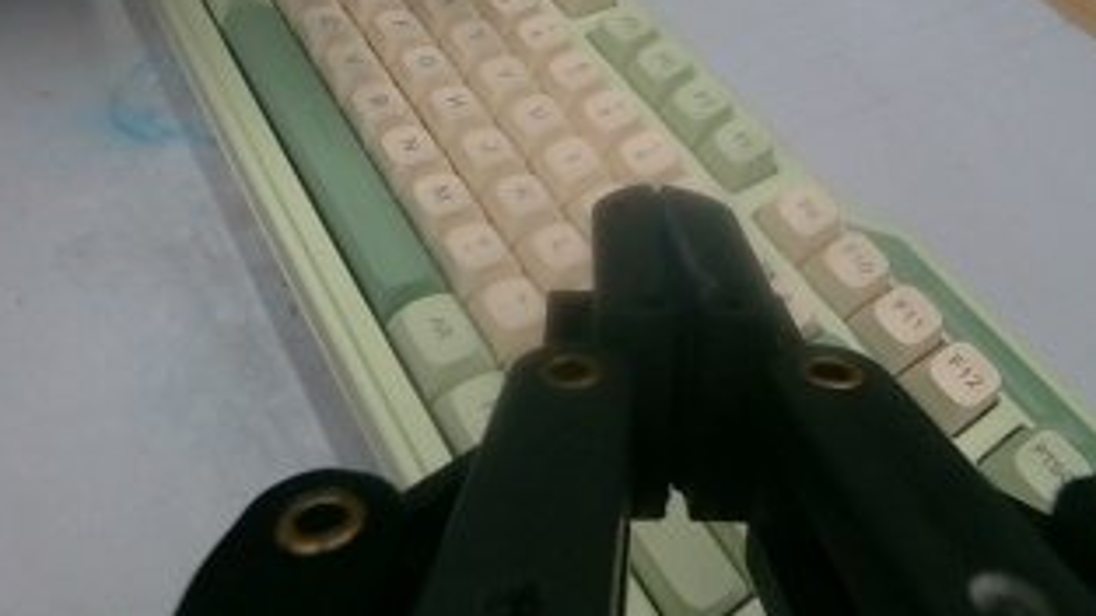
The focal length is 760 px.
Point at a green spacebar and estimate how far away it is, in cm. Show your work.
Pixel: (369, 229)
Opposite edges: (298, 171), (356, 138)
Size in the image = √((356 − 298)² + (171 − 138)²) = 67 px
Real size ≈ 1.7 cm
Distance = focal length × real size ÷ size in the image = 760 × 1.7 ÷ 67 = 19.3 cm
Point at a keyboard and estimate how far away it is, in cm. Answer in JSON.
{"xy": [449, 85], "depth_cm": 22.6}
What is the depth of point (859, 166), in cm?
28.3
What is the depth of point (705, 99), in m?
0.228
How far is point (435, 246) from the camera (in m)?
0.192
